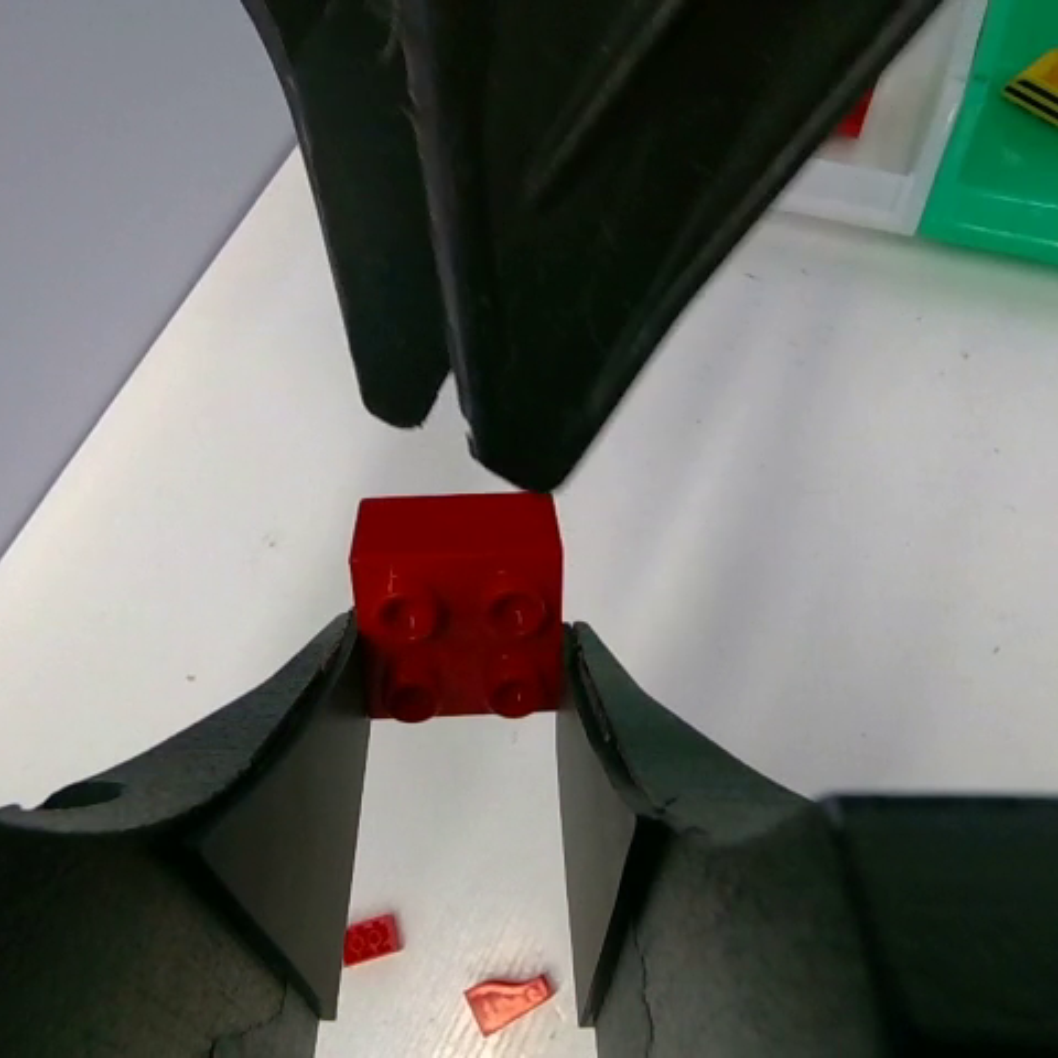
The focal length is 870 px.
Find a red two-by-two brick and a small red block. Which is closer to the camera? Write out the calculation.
Red two-by-two brick: at (455, 574), depth ≈ 12.7 cm
Small red block: at (494, 1001), depth ≈ 36.3 cm
Depths: 12.7 < 36.3
Closer: red two-by-two brick
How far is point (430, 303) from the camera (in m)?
0.177
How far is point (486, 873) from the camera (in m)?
0.387
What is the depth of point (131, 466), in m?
0.502
